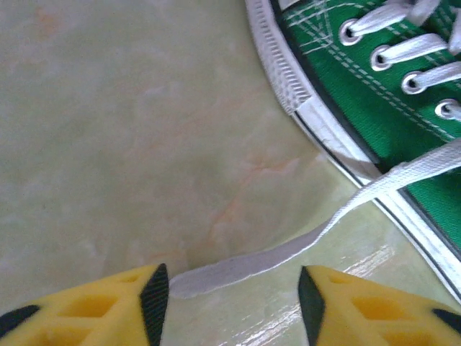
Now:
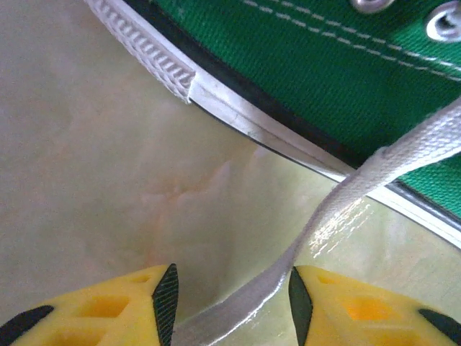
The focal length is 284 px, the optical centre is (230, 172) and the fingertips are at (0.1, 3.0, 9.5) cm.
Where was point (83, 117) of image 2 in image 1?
[223, 102]
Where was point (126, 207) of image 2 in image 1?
[228, 164]
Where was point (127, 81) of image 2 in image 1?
[255, 91]
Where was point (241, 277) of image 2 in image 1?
[286, 235]
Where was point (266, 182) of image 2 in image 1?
[318, 178]
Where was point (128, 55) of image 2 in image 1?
[264, 78]
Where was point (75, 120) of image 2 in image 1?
[217, 102]
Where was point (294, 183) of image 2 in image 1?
[335, 183]
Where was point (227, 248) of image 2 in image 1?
[283, 213]
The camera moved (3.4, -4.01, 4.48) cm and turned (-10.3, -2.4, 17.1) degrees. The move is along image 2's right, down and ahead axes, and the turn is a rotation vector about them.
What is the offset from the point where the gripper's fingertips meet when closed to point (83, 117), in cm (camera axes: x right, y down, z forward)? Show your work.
Match in image 1: (223, 102)
Lens distortion: small
Corrected for the turn = (223, 102) rotated by (10.3, 2.4, -17.1) degrees = (205, 49)
Shift in x = 205 - 83 = 122 px
Pixels from centre = 205 - 230 = -25 px
Depth = (focal length * move right - pixels from centre * move ahead) / shift = (284 * 3.4 - (-25) * 4.48) / 122 = (965.6 - (-112)) / 122 = 1077.6 / 122 = 8.8 cm
Right of the camera = (x - centre x) * depth / focal length = (83 - 230) * 8.8 / 284 = -4.6 cm
Down from the camera = (y - centre y) * depth / focal length = (117 - 172) * 8.8 / 284 = -1.7 cm
From the fingertips = (right, down, depth) - fingertips = (-4.6, -1.7, 8.8) - (0.1, 3.0, 9.5) = (-4.7, -4.7, -0.7) cm
Would the fingertips close on that exact spot? no
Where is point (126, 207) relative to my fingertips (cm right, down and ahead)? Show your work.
Match in image 1: (228, 164)
Lens distortion: small
Corrected for the turn = (228, 164) rotated by (10.3, 2.4, -17.1) degrees = (230, 112)
Shift in x = 230 - 126 = 104 px
Pixels from centre = 230 - 230 = 0 px
Depth = (focal length * move right - pixels from centre * move ahead) / shift = (284 * 3.4 - 0 * 4.48) / 104 = (965.6 - 0) / 104 = 965.6 / 104 = 9.3 cm
Right of the camera = (x - centre x) * depth / focal length = (126 - 230) * 9.3 / 284 = -3.4 cm
Down from the camera = (y - centre y) * depth / focal length = (207 - 172) * 9.3 / 284 = 1.1 cm
From the fingertips = (right, down, depth) - fingertips = (-3.4, 1.1, 9.3) - (0.1, 3.0, 9.5) = (-3.5, -1.9, -0.2) cm
Would the fingertips close on that exact spot? maybe
